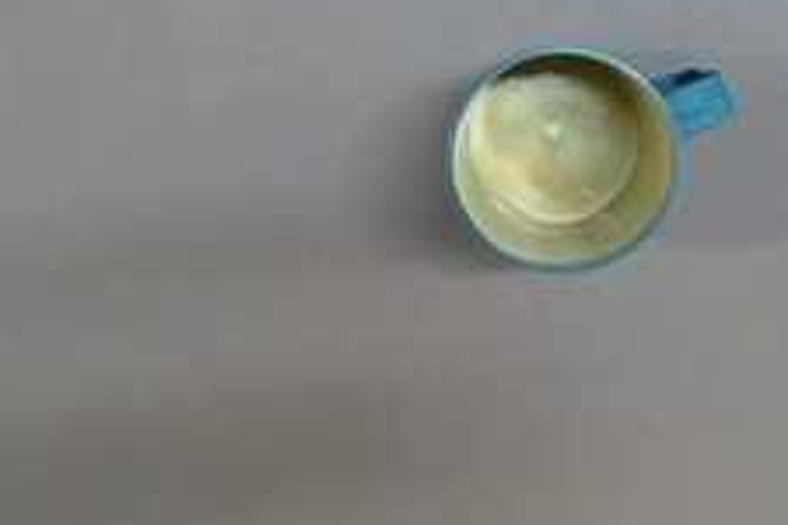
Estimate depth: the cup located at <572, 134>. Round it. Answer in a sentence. The camera is separated from the cup located at <572, 134> by 58 cm.
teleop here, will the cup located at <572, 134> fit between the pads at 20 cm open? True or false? True.
